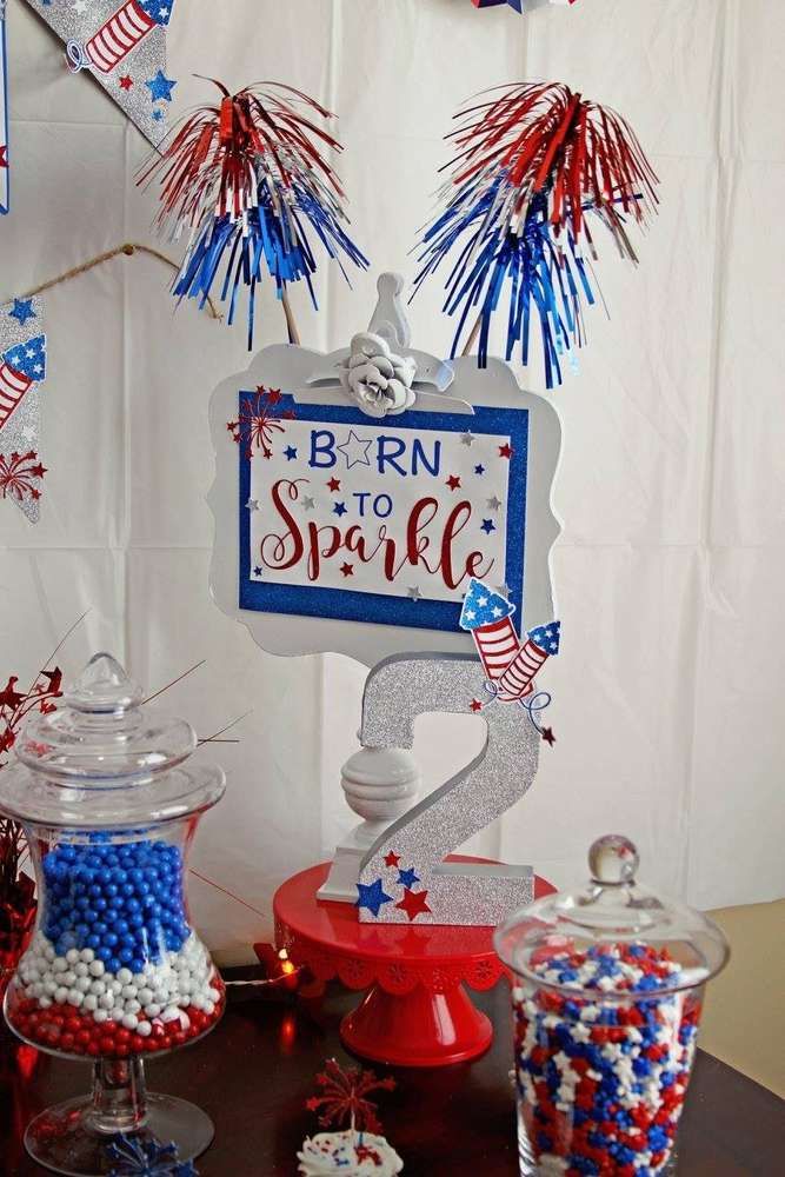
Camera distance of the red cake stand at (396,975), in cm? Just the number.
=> 152.4
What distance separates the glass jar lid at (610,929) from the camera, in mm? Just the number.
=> 1337
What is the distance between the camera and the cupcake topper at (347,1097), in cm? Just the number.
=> 149.4
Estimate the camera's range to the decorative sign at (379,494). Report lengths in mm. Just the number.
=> 1576
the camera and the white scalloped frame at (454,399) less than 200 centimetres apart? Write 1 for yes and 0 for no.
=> 1
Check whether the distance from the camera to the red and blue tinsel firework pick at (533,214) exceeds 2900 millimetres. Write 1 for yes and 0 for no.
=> 0
